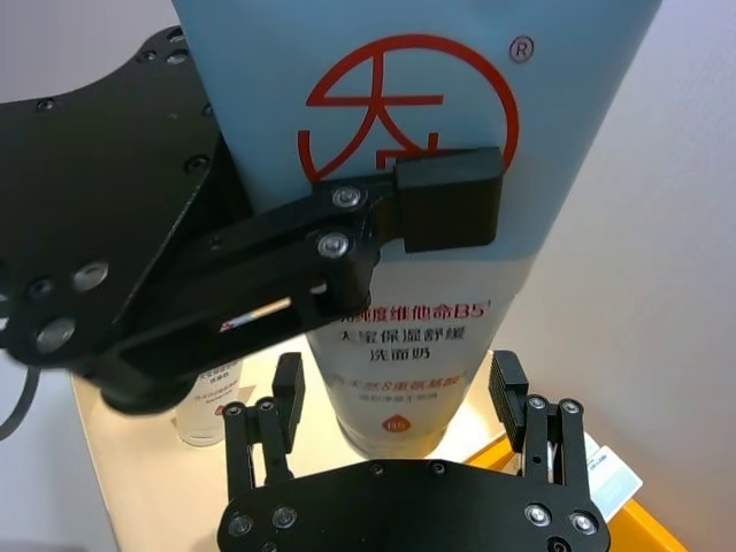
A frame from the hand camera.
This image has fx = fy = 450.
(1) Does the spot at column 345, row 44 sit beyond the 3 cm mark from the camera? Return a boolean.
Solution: true
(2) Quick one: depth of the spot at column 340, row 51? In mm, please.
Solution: Roughly 75 mm.
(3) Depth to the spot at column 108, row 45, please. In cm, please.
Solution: The spot at column 108, row 45 sits about 54.8 cm away.
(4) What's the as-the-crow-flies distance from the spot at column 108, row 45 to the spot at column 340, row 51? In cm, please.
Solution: Around 61.9 cm.
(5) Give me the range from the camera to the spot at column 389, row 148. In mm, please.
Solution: The camera is 87 mm from the spot at column 389, row 148.
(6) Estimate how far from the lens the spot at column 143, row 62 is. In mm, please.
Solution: The camera is 117 mm from the spot at column 143, row 62.
